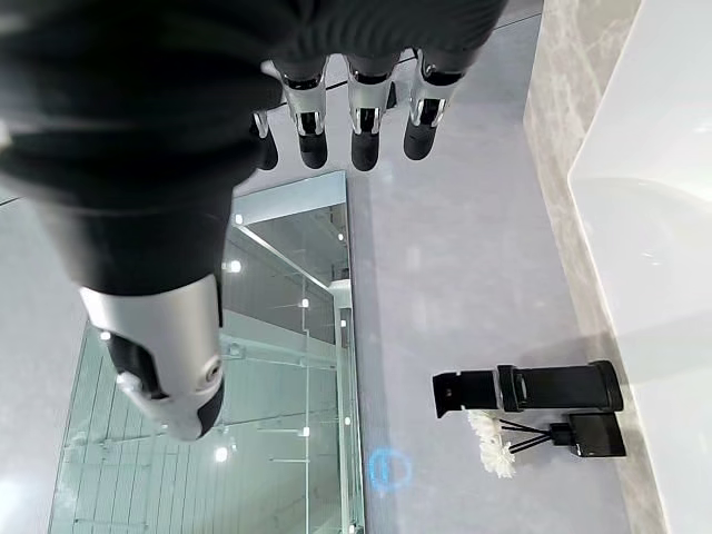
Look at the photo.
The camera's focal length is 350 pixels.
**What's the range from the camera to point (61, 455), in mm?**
Roughly 830 millimeters.

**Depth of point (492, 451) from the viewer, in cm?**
46.5 centimeters, roughly.

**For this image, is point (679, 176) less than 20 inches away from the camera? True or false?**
True

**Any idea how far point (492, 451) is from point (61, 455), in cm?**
Roughly 95.3 centimeters in a straight line.

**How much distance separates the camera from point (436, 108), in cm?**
15.1 centimeters or so.

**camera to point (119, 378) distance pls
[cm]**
Roughly 8.1 centimeters.

